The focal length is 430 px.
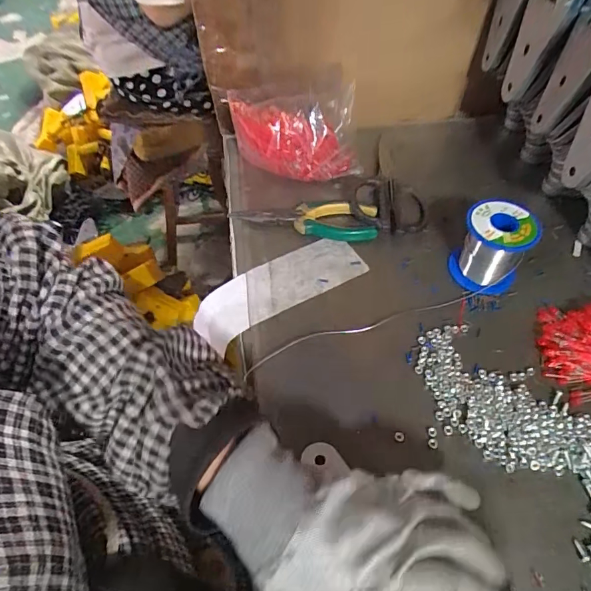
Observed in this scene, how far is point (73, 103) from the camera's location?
6.722 ft

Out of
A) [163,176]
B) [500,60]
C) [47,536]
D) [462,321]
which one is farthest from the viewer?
[163,176]

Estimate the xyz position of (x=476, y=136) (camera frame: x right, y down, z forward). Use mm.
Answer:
(245, -212, 589)

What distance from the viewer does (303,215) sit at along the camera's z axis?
470 millimetres

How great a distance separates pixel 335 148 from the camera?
1.643ft

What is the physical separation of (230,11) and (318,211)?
266 mm

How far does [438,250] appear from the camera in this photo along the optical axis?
1.451 ft

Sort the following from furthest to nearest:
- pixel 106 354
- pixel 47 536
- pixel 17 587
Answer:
pixel 106 354, pixel 47 536, pixel 17 587

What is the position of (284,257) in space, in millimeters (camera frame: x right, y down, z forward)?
(-10, -38, 457)

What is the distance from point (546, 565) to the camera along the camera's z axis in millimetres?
271

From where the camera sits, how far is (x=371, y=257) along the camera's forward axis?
1.472ft

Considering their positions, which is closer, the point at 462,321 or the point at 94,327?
the point at 94,327

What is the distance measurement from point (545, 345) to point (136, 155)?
105.9 centimetres

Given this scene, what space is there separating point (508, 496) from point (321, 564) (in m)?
0.173

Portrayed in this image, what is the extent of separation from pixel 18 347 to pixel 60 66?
2.586 m

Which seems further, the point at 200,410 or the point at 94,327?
the point at 94,327

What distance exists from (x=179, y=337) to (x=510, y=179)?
1.613 feet

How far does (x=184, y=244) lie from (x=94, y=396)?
1.451m

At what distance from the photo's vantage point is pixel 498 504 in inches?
11.74

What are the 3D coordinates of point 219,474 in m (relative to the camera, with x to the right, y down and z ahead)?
(-0.042, 0.101, 0.237)

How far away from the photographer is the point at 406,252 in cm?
44.6

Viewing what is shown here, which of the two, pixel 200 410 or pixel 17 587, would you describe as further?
pixel 200 410

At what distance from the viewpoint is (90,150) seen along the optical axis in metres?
1.850
